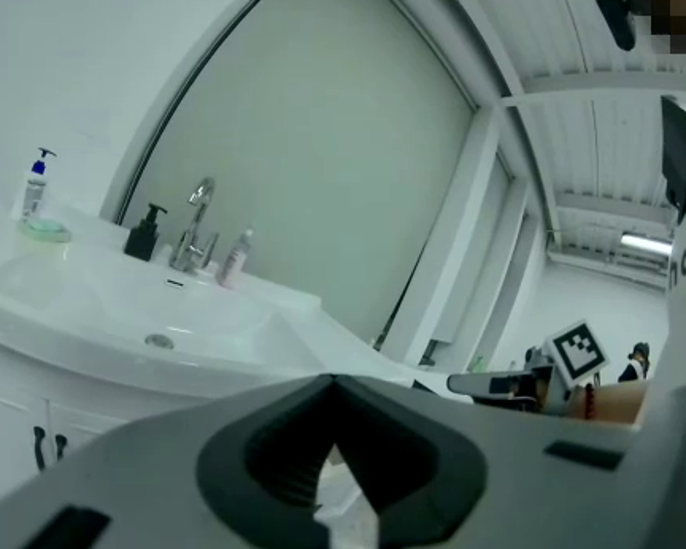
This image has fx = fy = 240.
> What's the 3D distance the point at (x=499, y=364) to the point at (x=339, y=191)? I need it in centimetres. Just the number.
302.8
> Which one is closer to the lens, the point at (x=256, y=51) or the point at (x=439, y=53), in this image?
point at (x=256, y=51)
> Estimate, in the real 3D scene, the distance from the point at (x=256, y=51) to the point at (x=408, y=132). I need it in centimetres. Just the number.
88.4
> the point at (x=339, y=191) vs the point at (x=499, y=364), which is further away
point at (x=499, y=364)
> Tell me the distance from the camera to the point at (x=254, y=78). I need it in centimetres. Just the number.
70.4
